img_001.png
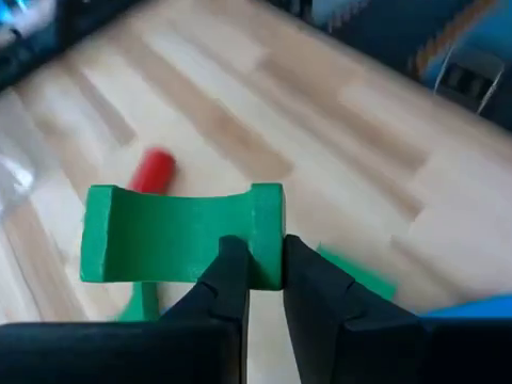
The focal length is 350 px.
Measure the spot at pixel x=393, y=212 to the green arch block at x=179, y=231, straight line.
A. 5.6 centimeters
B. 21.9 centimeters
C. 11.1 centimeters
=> B
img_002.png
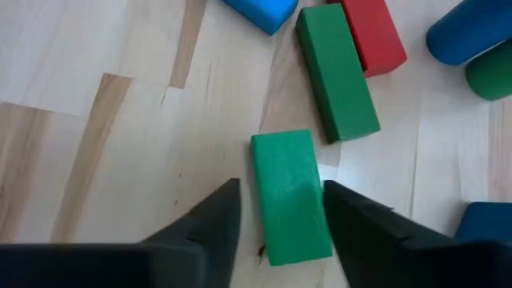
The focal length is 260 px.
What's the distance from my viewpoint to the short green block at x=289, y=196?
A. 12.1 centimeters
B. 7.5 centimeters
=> A
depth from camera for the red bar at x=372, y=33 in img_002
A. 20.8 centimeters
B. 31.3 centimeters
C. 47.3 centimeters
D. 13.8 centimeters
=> D
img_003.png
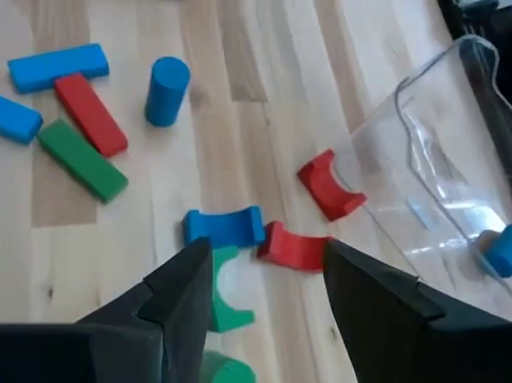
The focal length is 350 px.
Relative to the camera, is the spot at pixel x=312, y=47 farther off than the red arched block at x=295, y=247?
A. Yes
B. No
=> A
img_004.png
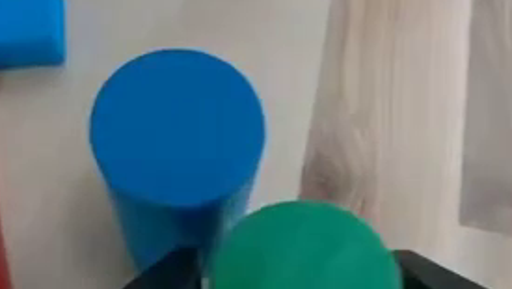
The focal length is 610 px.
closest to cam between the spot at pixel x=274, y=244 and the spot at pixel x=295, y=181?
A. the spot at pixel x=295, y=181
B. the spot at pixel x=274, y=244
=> B
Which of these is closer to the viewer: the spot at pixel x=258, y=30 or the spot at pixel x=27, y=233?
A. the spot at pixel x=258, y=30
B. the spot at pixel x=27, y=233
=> B
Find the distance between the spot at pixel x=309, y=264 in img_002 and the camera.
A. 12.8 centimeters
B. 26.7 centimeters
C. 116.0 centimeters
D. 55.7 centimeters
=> A
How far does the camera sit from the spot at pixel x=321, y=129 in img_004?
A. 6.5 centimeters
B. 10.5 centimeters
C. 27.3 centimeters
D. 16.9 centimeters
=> D
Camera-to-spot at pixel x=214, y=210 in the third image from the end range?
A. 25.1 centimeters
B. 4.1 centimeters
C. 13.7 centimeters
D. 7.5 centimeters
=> D
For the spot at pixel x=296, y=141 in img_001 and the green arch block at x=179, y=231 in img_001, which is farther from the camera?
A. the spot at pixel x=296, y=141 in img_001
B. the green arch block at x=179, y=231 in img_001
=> A
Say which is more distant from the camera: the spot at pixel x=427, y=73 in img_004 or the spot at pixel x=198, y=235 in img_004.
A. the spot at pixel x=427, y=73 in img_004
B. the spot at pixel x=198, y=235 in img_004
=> A
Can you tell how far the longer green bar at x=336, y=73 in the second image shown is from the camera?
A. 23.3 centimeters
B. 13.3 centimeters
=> B
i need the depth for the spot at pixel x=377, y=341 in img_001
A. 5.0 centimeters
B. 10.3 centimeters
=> A
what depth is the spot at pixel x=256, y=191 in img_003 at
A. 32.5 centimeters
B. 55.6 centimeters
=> A
